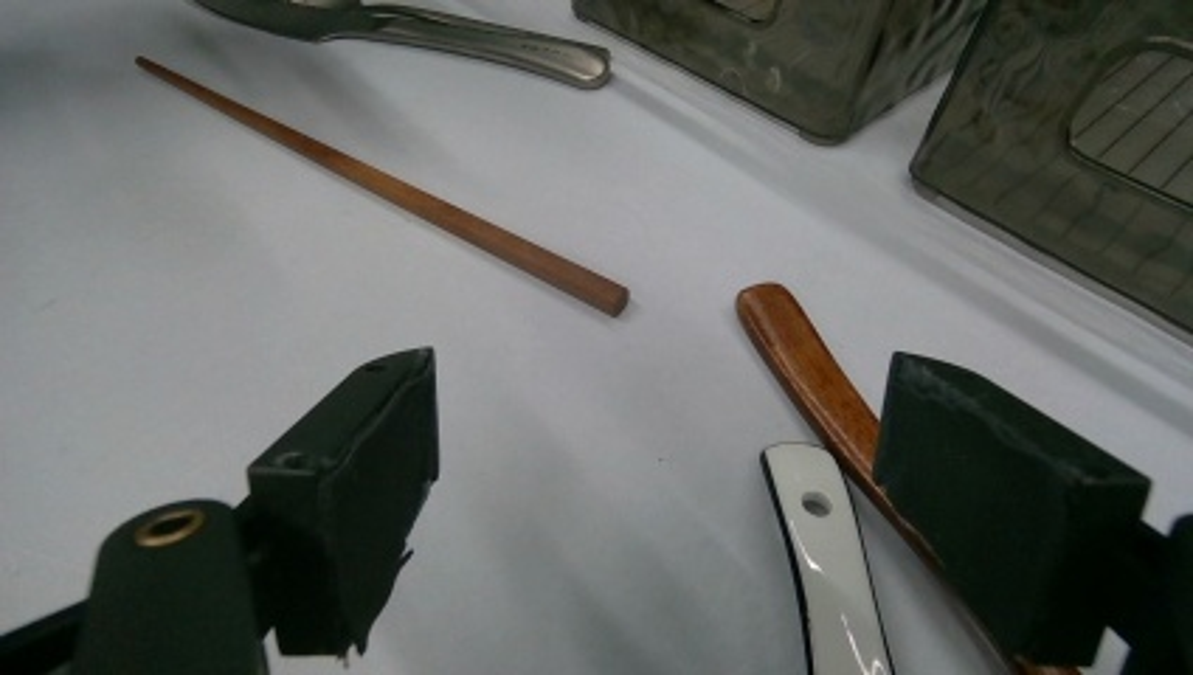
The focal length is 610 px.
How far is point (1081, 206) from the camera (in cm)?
16.6
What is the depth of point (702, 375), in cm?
15.9
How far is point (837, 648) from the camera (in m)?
0.107
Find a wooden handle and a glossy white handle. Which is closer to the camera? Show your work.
Wooden handle: pixel (597, 291), depth ≈ 17.2 cm
Glossy white handle: pixel (814, 504), depth ≈ 13.0 cm
Depths: 13.0 < 17.2
Closer to the camera: glossy white handle
